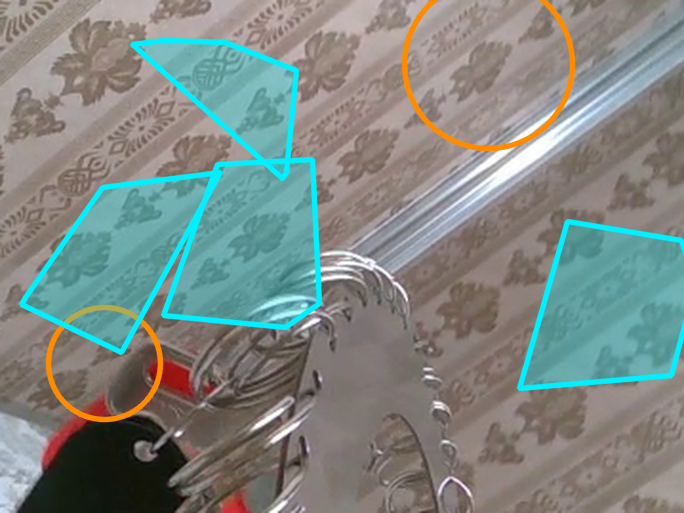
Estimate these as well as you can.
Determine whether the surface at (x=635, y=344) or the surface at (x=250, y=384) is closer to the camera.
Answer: the surface at (x=250, y=384)
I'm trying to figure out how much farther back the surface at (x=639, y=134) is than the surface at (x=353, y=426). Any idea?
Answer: 75.7 cm
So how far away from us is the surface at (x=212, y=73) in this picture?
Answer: 59.0 cm
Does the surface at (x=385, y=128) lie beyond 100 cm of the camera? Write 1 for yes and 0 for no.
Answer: 0
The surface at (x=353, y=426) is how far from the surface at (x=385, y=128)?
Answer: 66.4 cm
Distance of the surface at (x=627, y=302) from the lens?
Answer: 79.5 cm
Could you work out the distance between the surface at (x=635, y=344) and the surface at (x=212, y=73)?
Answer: 49.4 cm
